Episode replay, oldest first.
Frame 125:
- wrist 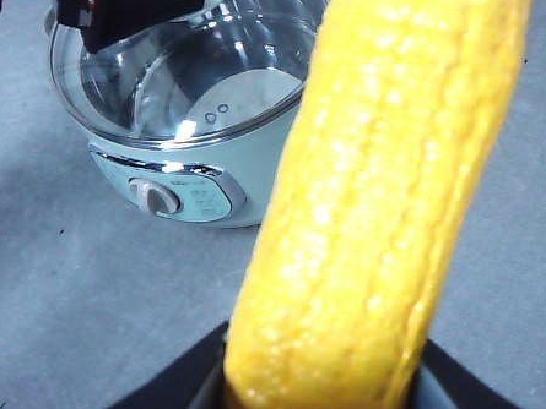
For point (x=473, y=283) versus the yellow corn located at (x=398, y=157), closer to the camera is the yellow corn located at (x=398, y=157).
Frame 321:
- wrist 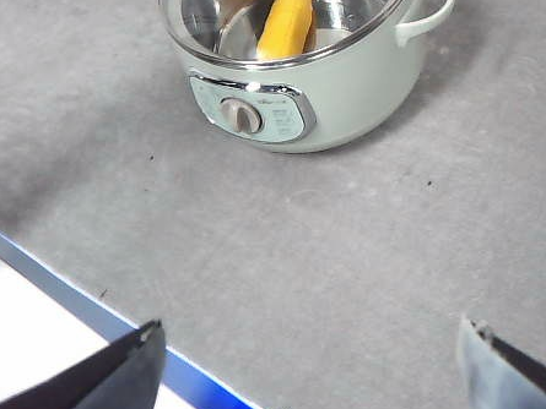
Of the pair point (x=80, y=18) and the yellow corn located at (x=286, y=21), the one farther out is point (x=80, y=18).
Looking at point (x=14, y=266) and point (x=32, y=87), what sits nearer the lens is point (x=14, y=266).
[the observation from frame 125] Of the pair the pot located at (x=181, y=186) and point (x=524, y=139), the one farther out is point (x=524, y=139).
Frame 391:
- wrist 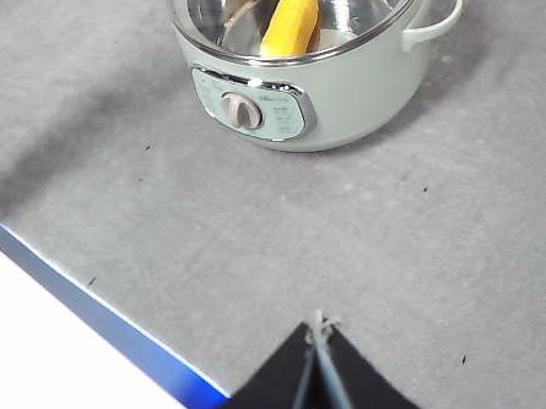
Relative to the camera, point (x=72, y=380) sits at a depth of 49.3 centimetres.
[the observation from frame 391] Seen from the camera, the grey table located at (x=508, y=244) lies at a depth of 46.8 centimetres.
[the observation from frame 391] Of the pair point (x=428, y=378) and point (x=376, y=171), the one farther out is point (x=376, y=171).
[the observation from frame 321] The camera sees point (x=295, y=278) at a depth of 49.8 centimetres.
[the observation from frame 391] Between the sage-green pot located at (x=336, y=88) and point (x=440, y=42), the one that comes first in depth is the sage-green pot located at (x=336, y=88).
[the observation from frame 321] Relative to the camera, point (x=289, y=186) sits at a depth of 55.0 centimetres.
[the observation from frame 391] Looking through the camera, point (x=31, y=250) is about 57.1 centimetres away.
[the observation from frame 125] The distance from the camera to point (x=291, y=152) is 10.2 centimetres.
